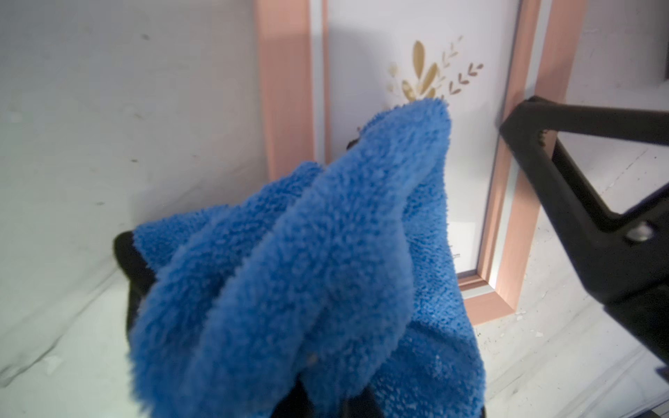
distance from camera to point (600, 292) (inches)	3
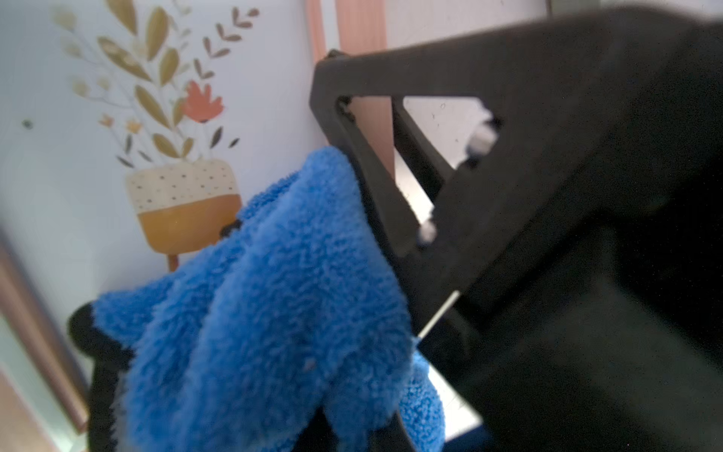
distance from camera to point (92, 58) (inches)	3
